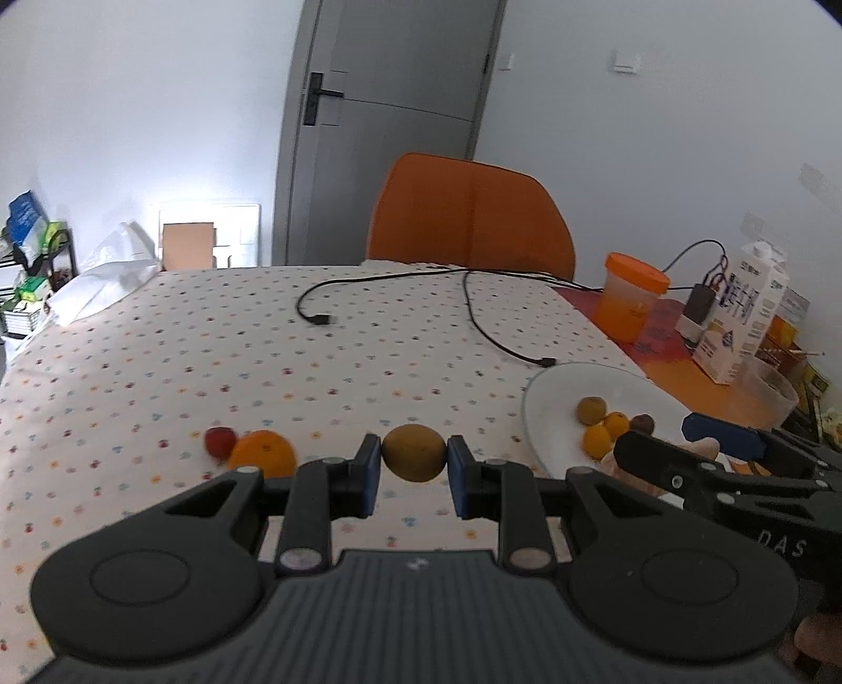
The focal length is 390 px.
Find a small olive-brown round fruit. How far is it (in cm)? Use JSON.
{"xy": [413, 450], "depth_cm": 13.8}
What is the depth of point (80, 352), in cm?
27.8
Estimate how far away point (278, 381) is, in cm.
31.3
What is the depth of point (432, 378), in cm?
35.5
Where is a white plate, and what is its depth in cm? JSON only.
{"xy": [553, 393], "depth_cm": 31.9}
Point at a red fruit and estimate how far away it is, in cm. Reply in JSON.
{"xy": [220, 440], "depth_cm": 22.5}
